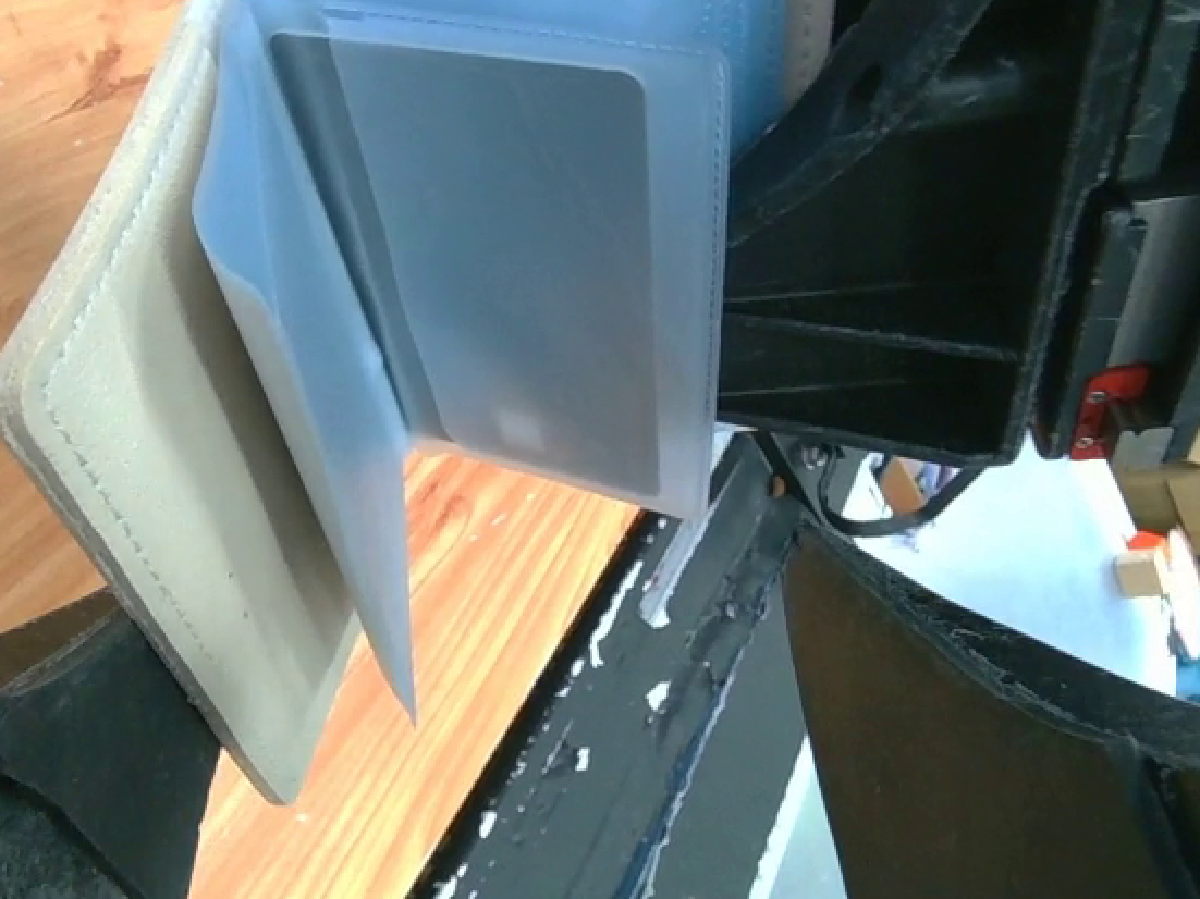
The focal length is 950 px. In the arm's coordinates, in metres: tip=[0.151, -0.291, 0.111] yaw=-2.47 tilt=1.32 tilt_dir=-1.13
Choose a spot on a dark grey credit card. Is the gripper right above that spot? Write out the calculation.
Dark grey credit card: pixel (528, 231)
Spot straight below the gripper: (225, 612)
Offset right in the image ≈ -0.031 m, ignoring height (the point only appears right of the landing spot because of the viewpoint)
Offset up in the image ≈ 0.028 m
Image right, in the arm's axes = (cos(yaw), sin(yaw)) = (cos(-2.47), sin(-2.47)) = (-0.783, -0.622)
Image up, in the arm's axes = (-sin(yaw), cos(yaw)) = (0.622, -0.783)
Move = offset right * image right + offset up * image up = -0.031 * (-0.783, -0.622) + 0.028 * (0.622, -0.783) = (0.042, -0.003) m
Target = tip + move = (0.151, -0.291) + (0.042, -0.003) = (0.193, -0.294) m
Distance to move = sqrt(0.042^2 + (-0.003)^2) = 0.042 m
Lined up (within 0.02 m)? 0.042 >= 0.02, so no
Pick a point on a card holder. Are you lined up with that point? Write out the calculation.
Card holder: pixel (136, 510)
Spot straight below the gripper: (225, 612)
Offset right in the image ≈ -0.066 m
Offset up in the image ≈ -0.010 m, ignoring height (the point only appears above the landing spot because of the viewpoint)
Image right, in the arm's axes = (cos(yaw), sin(yaw)) = (cos(-2.47), sin(-2.47)) = (-0.783, -0.622)
Image up, in the arm's axes = (-sin(yaw), cos(yaw)) = (0.622, -0.783)
Move = offset right * image right + offset up * image up = -0.066 * (-0.783, -0.622) + (-0.010) * (0.622, -0.783) = (0.045, 0.049) m
Target = tip + move = (0.151, -0.291) + (0.045, 0.049) = (0.196, -0.242) m
Distance to move = sqrt(0.045^2 + 0.049^2) = 0.067 m
Lined up (within 0.02 m)? 0.067 >= 0.02, so no
